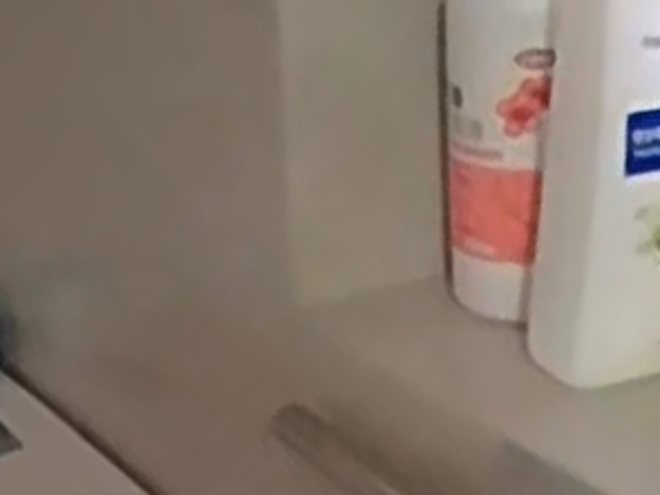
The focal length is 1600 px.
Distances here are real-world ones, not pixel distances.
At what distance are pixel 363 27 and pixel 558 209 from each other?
0.134 m

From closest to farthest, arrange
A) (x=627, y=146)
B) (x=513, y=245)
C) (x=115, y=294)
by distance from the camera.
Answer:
(x=627, y=146) < (x=513, y=245) < (x=115, y=294)

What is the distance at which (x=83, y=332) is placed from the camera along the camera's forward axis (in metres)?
1.023

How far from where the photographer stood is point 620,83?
0.578 metres

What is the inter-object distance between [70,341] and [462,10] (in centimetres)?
44.0

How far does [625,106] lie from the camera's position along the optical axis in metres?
0.581

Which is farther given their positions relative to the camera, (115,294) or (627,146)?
(115,294)

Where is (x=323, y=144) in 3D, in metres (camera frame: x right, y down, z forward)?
(-0.002, -0.044, 0.692)

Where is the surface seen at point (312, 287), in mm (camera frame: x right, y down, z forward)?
(-7, 18, 703)

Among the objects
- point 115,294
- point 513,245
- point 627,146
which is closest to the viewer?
point 627,146

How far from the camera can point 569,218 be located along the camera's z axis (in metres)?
0.614

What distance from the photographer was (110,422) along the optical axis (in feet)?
3.342

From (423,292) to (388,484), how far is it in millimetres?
89

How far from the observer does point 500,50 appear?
65.7 centimetres

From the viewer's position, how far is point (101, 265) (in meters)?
1.047

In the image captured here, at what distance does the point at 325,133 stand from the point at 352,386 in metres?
0.109

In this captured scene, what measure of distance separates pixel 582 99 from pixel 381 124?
137mm

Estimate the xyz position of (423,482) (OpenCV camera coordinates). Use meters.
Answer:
(0.041, 0.103, 0.700)

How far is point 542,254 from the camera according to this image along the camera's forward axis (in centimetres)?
63.4

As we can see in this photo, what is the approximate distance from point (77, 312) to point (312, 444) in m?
0.360

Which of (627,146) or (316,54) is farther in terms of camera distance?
(316,54)

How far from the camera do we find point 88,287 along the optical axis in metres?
1.038
